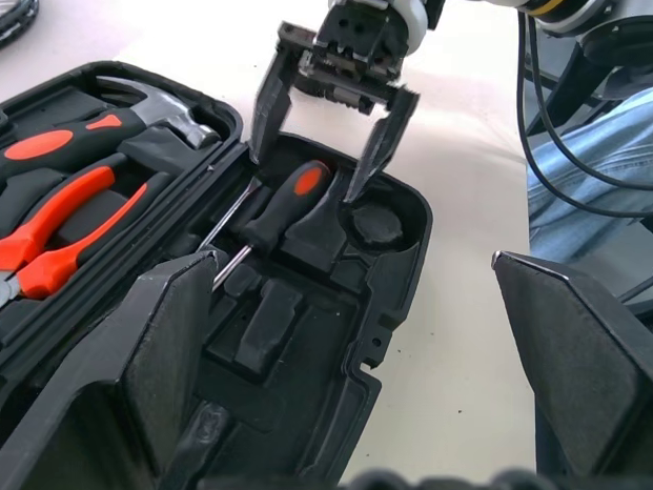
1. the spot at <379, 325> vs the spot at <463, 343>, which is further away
the spot at <463, 343>
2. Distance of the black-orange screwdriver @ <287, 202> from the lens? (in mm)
roughly 258 mm
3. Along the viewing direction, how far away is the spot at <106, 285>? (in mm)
roughly 204 mm
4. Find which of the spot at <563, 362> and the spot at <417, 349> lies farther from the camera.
the spot at <417, 349>
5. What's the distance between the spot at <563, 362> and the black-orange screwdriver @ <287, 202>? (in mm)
roughly 201 mm
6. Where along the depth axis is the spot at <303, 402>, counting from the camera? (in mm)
roughly 206 mm
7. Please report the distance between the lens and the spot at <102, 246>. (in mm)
roughly 220 mm
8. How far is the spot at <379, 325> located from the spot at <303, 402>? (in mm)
roughly 54 mm
